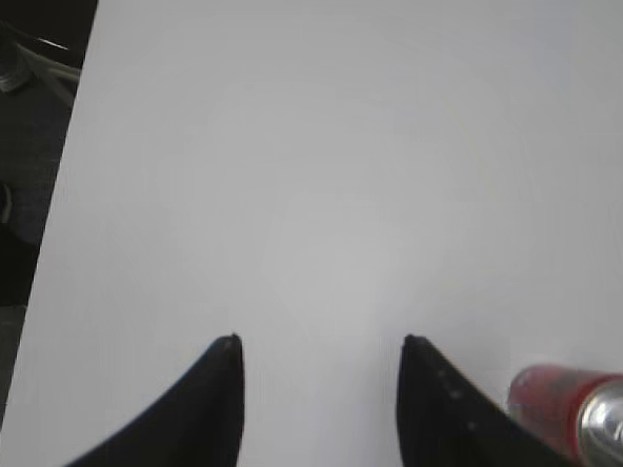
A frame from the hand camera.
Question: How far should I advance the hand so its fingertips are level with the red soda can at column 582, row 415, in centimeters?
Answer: Approx. 9.8 centimeters.

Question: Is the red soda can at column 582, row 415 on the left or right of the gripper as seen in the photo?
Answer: Right, no doubt.

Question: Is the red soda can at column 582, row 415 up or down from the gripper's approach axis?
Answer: Shift down.

